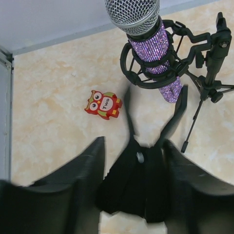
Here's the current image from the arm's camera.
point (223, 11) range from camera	452 millimeters
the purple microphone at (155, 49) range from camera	233 millimeters
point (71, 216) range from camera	61 millimeters
